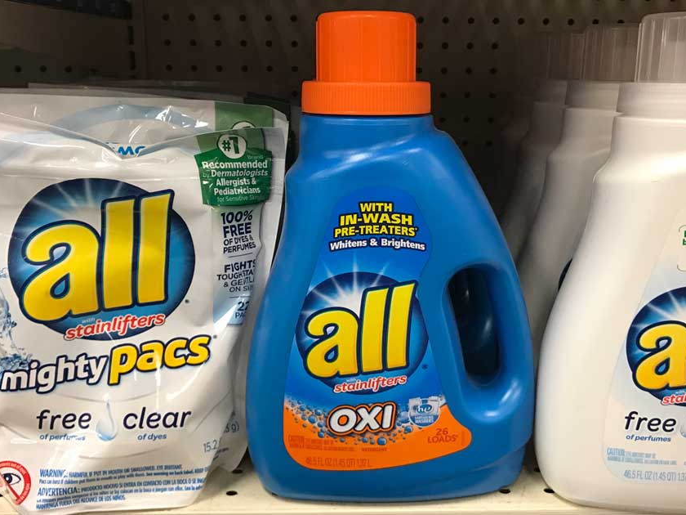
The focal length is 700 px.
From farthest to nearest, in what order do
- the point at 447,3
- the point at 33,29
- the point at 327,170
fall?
the point at 447,3
the point at 33,29
the point at 327,170

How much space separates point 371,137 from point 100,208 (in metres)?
0.20

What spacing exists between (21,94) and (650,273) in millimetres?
463

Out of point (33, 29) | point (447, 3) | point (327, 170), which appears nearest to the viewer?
point (327, 170)

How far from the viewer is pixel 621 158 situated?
47cm

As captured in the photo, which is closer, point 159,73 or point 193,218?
point 193,218

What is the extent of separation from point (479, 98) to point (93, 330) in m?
0.58

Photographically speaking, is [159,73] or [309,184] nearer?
[309,184]

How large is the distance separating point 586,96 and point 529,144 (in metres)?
0.13

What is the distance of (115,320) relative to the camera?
0.52m

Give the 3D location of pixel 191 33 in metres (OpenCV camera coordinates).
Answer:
(-0.19, -0.28, 0.88)

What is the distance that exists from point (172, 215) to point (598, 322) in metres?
0.31

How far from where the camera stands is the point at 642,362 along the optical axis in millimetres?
483

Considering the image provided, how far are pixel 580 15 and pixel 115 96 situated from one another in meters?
0.58

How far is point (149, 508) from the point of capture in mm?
526

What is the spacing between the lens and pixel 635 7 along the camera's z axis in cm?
85

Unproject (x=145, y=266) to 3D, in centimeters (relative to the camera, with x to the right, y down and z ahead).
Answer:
(-14, 1, 52)

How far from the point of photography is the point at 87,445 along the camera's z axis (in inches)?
20.5

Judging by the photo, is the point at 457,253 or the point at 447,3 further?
the point at 447,3

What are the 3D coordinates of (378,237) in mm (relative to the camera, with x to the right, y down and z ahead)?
(25, -14, 489)

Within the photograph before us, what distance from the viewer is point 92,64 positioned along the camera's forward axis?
0.83 metres

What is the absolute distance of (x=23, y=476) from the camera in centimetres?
52

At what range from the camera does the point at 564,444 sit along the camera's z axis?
19.9 inches
